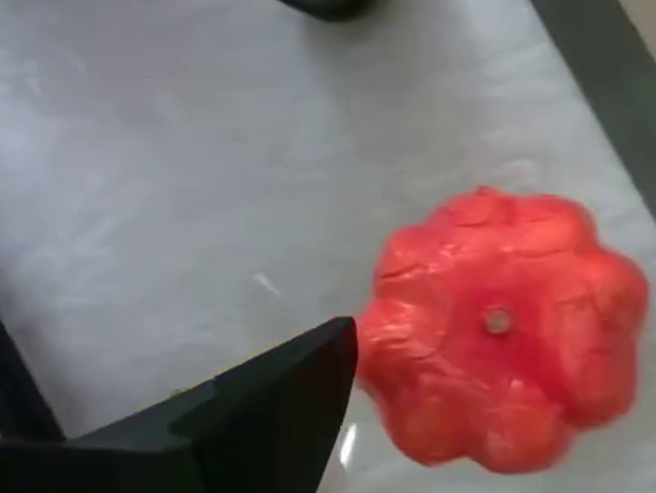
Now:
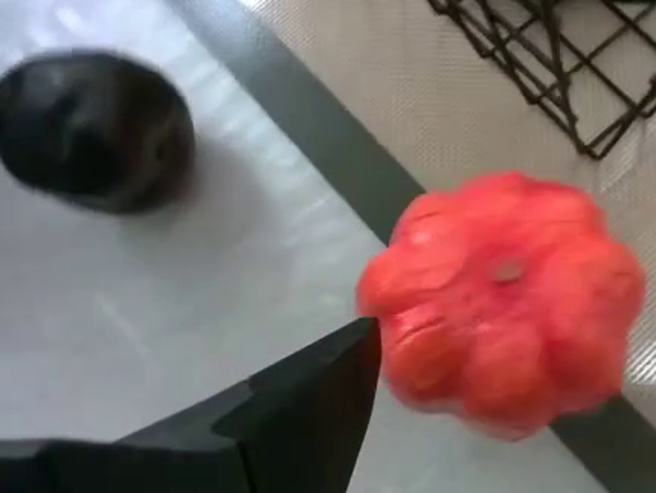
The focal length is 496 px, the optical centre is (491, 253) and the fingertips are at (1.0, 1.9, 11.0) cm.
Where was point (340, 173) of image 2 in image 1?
[560, 21]
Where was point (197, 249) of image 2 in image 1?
[388, 76]
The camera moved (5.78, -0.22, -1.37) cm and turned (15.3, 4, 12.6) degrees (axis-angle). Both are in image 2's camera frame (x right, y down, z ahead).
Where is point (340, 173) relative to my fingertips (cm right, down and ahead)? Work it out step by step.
Same point in image 1: (560, 21)
Lens distortion: small
Without the rotation = (560, 21) rotated by (-15.3, -4, -12.6) degrees = (487, 163)
Disparity in x = 487 − 340 = 147 px
Pixels from centre = 487 − 491 = -4 px
Depth = (focal length × move right − pixels from centre × move ahead) ÷ disparity = (496 × 5.78 − (-4) × (-1.37)) ÷ 147 = (2866.88 − 5.48) ÷ 147 = 2861.4 ÷ 147 = 19.5 cm
Right of the camera = (x − centre x) × depth ÷ focal length = (340 − 491) × 19.5 ÷ 496 = -5.9 cm
Down from the camera = (y − centre y) × depth ÷ focal length = (173 − 253) × 19.5 ÷ 496 = -3.1 cm
Offset = (right, down, depth) − fingertips = (-5.9, -3.1, 19.5) − (1.0, 1.9, 11.0) = (-6.9, -5.0, 8.5) cm
Would closing now pinch that exact spot? no
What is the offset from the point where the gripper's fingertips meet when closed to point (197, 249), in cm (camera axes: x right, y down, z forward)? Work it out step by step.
Same point in image 1: (388, 76)
Lens distortion: small
Without the rotation = (388, 76) rotated by (-15.3, -4, -12.6) degrees = (337, 242)
Disparity in x = 337 − 197 = 140 px
Pixels from centre = 337 − 491 = -154 px
Depth = (focal length × move right − pixels from centre × move ahead) ÷ disparity = (496 × 5.78 − (-154) × (-1.37)) ÷ 140 = (2866.88 − 210.98) ÷ 140 = 2655.9 ÷ 140 = 19.0 cm
Right of the camera = (x − centre x) × depth ÷ focal length = (197 − 491) × 19.0 ÷ 496 = -11.3 cm
Down from the camera = (y − centre y) × depth ÷ focal length = (249 − 253) × 19.0 ÷ 496 = -0.2 cm
Offset = (right, down, depth) − fingertips = (-11.3, -0.2, 19.0) − (1.0, 1.9, 11.0) = (-12.3, -2.1, 8.0) cm
Would closing now pinch that exact spot? no
